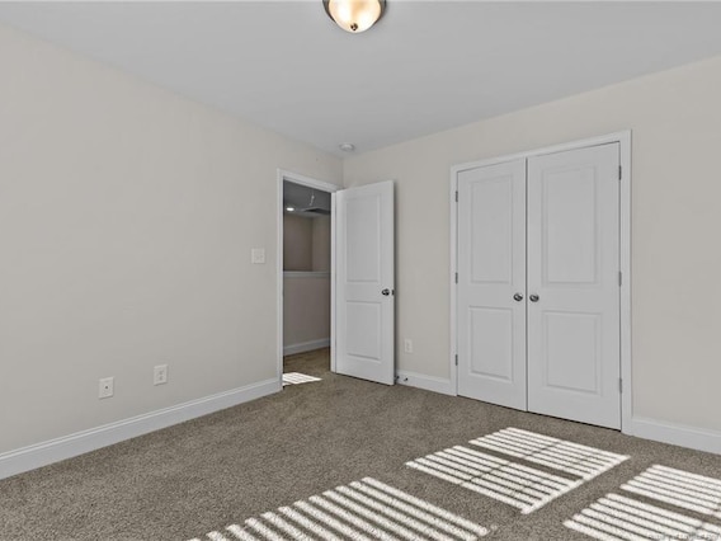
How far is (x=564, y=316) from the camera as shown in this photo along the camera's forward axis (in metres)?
2.85

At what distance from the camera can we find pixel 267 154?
3.56 metres

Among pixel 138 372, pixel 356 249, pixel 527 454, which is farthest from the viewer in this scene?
pixel 356 249

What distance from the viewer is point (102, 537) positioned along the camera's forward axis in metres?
1.61

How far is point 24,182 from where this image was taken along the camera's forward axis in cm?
222

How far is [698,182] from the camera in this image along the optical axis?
2314mm

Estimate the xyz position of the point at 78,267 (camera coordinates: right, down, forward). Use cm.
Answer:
(-166, -2, 242)

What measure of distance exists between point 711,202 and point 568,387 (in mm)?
1488

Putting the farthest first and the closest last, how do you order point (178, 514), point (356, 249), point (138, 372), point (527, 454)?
point (356, 249)
point (138, 372)
point (527, 454)
point (178, 514)

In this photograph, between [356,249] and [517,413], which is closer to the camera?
[517,413]

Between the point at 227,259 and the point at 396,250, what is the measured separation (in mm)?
1571

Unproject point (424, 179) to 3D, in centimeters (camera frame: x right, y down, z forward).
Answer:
(61, -85, 371)

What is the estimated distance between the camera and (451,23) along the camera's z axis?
2057 mm

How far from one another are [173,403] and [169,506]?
1.17 m

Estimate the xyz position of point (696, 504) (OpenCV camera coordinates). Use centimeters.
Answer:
(151, 105, 172)

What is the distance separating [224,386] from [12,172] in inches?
75.9

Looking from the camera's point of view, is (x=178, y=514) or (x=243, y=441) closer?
(x=178, y=514)

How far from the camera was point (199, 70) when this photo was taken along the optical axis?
2607mm

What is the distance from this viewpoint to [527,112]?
3.06m

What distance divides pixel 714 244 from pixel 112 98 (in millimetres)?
3788

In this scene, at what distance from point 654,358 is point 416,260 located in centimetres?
197

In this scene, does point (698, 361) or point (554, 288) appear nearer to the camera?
point (698, 361)

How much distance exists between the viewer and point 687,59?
2.31 metres
